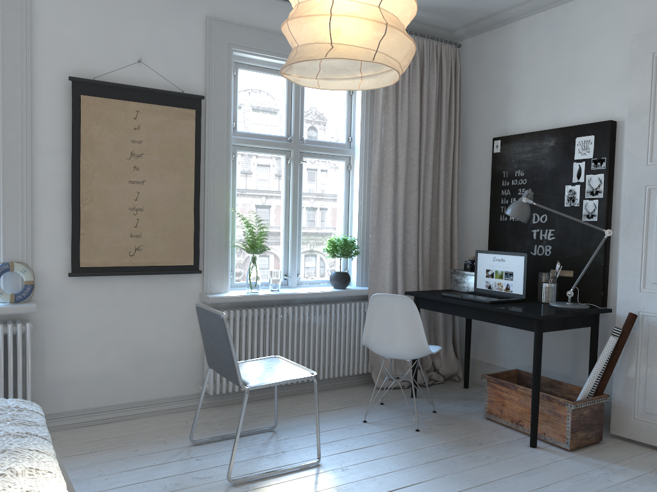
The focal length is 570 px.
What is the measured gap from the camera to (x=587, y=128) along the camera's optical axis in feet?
11.9

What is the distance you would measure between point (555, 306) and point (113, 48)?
3.05m

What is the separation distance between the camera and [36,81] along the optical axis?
10.4 feet

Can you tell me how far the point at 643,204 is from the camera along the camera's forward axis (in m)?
3.23

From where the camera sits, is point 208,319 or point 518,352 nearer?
point 208,319

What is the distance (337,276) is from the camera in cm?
415

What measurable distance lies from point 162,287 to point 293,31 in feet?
8.41

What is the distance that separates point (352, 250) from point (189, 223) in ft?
3.89

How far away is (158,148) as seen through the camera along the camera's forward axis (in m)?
3.49

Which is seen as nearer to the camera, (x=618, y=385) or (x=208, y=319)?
(x=208, y=319)

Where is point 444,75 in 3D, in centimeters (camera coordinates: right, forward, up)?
(90, 440, 140)

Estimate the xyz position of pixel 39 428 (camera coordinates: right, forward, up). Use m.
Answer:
(-0.91, 1.78, -0.54)

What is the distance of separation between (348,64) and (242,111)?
8.22 feet

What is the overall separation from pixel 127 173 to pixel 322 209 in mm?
1481

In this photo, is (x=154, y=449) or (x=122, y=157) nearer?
(x=154, y=449)

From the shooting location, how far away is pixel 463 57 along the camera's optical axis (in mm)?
4619

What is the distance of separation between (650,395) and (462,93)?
2.65m

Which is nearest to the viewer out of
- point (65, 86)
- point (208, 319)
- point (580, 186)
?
point (208, 319)

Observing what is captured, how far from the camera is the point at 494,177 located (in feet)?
14.0

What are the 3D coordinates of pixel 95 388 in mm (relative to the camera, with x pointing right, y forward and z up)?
(-1397, 3418, -795)

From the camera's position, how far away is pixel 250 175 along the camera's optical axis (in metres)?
3.99

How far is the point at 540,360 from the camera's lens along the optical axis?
3.16 meters

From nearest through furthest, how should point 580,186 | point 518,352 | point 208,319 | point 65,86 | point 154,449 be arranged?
point 208,319, point 154,449, point 65,86, point 580,186, point 518,352
